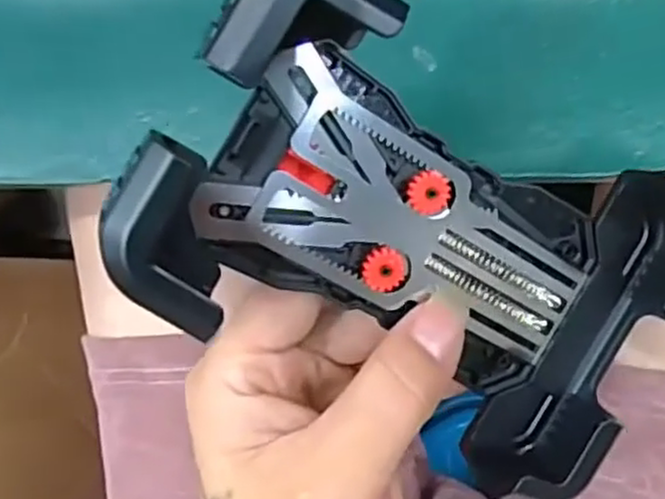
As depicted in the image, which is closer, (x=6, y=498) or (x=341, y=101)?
(x=341, y=101)

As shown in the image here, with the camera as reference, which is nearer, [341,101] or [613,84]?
[341,101]

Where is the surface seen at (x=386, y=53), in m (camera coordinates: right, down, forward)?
(0.020, -0.070, 0.253)

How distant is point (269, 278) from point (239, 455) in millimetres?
45

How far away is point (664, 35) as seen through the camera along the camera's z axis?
23.1 cm

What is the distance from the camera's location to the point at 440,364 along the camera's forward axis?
0.187 meters

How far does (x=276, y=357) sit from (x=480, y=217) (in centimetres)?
6.8

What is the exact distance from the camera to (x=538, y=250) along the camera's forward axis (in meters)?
0.204

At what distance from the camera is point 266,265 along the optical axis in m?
0.189

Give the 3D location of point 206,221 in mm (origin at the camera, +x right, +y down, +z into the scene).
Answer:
(-30, -7, 180)

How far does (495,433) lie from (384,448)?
0.050m

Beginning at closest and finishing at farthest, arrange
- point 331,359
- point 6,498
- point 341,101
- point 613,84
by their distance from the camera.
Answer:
point 341,101, point 331,359, point 613,84, point 6,498

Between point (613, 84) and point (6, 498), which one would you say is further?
point (6, 498)

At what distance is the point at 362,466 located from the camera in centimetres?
17.5

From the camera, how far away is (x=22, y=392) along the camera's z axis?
0.520m

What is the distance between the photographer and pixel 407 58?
0.827ft

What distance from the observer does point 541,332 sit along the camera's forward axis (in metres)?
0.209

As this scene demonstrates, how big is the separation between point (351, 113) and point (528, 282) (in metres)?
0.072

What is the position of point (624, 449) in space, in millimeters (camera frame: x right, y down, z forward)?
(140, 95, 332)

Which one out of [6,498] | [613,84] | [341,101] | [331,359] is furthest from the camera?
[6,498]

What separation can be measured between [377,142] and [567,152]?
0.289 ft

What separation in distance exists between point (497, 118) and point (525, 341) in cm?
8.1

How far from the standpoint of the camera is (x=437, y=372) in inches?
7.32
